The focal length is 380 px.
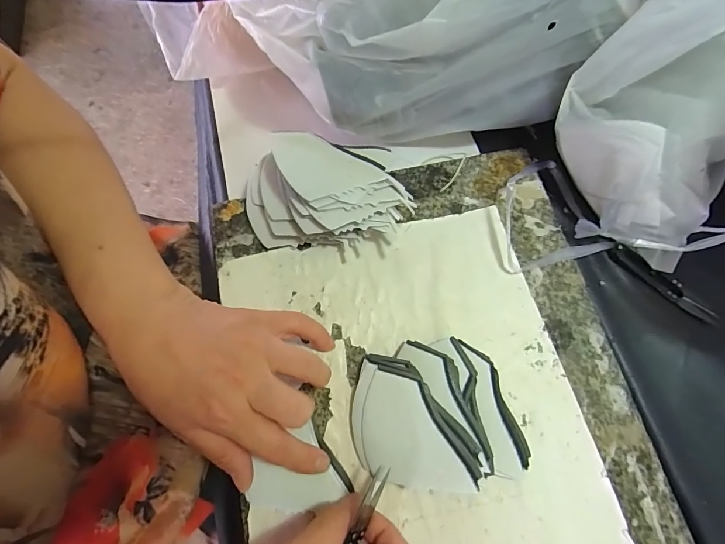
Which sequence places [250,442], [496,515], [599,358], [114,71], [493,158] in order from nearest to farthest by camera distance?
[250,442]
[496,515]
[599,358]
[493,158]
[114,71]

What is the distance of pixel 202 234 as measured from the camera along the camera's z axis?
46.7 centimetres

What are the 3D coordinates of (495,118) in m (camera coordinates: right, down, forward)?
(0.125, -0.144, 0.353)

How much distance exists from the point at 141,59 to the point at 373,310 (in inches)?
60.56

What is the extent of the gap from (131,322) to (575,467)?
0.319 metres

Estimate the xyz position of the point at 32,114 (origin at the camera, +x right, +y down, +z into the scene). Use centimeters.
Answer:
(-22.4, -10.7, 25.5)

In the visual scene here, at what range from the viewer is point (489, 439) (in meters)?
0.265

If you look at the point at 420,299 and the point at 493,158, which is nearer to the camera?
the point at 420,299

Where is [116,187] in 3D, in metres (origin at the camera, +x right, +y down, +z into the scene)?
(-0.177, -0.061, 0.270)

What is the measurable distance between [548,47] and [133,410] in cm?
44.6

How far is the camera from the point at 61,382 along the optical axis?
23.1 centimetres

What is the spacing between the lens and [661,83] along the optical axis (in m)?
0.288

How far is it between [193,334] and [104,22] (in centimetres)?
178.8

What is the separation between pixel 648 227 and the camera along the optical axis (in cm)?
32.1

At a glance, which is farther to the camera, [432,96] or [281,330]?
[432,96]

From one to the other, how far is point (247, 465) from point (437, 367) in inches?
5.80

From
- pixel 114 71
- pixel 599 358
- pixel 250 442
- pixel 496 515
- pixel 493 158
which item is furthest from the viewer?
pixel 114 71

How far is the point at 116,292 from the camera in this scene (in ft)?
0.790

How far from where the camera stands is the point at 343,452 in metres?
0.272

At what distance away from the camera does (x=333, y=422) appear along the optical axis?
278 mm

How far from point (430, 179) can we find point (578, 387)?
21.0 centimetres

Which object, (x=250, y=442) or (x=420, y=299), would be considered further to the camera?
(x=420, y=299)

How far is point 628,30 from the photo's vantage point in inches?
10.53
